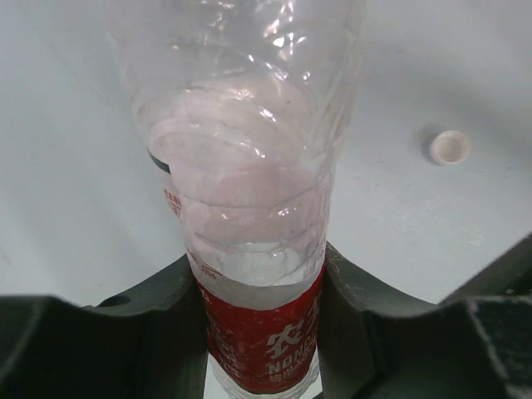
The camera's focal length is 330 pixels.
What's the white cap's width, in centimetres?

3.5 cm.

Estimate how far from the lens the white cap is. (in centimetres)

30.3 cm.

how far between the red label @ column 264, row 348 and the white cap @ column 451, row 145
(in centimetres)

28.7 cm.

